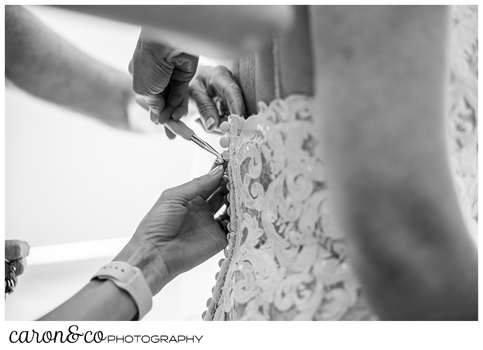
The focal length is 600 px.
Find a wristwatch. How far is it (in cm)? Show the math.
Pixel: (128, 284)
Edges: (107, 263), (151, 306)
Size in the image = √((151 − 107)² + (306 − 263)²) = 62 px
True size ≈ 6.5 cm
Distance = focal length × true size / size in the image = 600 × 6.5 / 62 = 62.9 cm
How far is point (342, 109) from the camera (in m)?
0.49
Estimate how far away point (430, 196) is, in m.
0.49
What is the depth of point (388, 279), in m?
0.50
